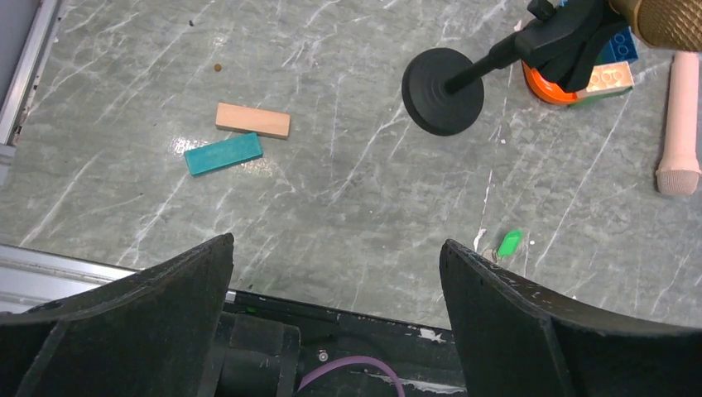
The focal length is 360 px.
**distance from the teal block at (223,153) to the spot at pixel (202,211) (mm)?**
65 millimeters

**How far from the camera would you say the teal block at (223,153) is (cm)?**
37.1 centimeters

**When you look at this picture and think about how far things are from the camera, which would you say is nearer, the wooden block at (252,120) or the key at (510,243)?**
The wooden block

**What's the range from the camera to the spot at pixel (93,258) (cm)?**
34.6 centimeters

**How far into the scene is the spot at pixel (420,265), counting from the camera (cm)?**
43.8 centimeters

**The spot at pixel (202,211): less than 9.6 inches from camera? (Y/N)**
N

